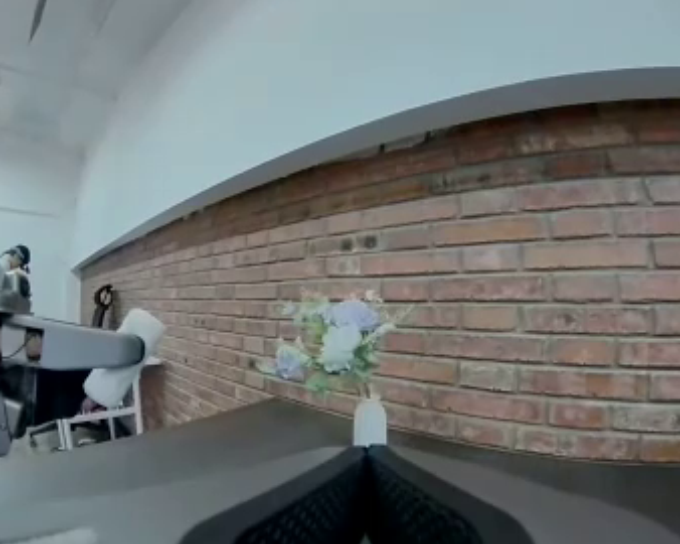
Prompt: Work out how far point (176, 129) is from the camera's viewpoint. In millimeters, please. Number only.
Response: 1215

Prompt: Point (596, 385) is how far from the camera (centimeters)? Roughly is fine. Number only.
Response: 40

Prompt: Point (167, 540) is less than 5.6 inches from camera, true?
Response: No

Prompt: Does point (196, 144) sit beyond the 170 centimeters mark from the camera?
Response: No

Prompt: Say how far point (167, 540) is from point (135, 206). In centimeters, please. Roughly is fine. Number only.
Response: 161

